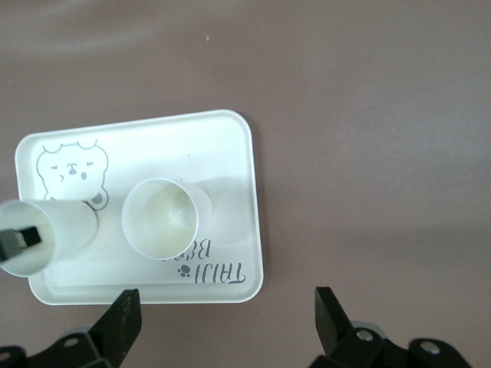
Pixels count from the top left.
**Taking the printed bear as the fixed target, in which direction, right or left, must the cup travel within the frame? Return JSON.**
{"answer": "left"}

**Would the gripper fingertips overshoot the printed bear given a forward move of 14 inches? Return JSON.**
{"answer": true}

